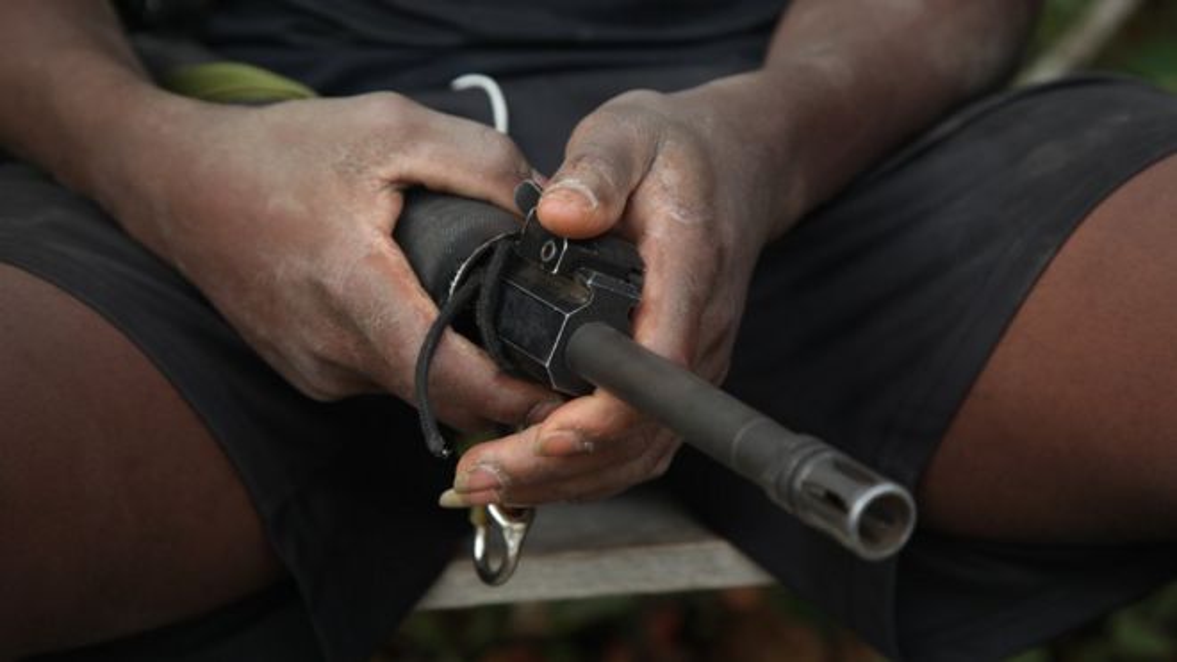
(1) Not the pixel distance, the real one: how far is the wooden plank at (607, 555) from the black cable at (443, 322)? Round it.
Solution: ~29 cm.
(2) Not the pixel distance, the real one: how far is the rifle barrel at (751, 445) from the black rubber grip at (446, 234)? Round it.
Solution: ~19 cm.
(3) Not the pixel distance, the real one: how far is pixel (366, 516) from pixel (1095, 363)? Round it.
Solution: ~31 cm.
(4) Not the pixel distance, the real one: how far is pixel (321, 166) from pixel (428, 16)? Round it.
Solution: ~23 cm.
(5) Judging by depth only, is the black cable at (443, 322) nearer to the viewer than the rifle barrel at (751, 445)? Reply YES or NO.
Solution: NO.
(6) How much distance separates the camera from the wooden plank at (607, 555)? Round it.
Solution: ~110 cm.
